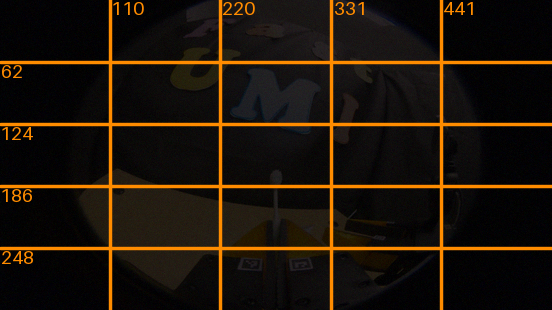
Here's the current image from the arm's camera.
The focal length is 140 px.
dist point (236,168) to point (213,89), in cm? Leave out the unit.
46.9

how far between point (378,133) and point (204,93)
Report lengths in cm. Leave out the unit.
106.7

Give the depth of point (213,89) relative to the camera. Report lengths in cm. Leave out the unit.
55.0

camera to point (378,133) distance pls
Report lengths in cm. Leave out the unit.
71.6

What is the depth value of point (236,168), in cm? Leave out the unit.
65.3

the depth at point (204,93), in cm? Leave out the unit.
54.0

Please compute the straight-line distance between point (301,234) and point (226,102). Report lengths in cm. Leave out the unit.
66.8

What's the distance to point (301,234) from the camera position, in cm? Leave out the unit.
9.6

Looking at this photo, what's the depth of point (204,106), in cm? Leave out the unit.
55.4

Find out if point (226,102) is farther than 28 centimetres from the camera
Yes

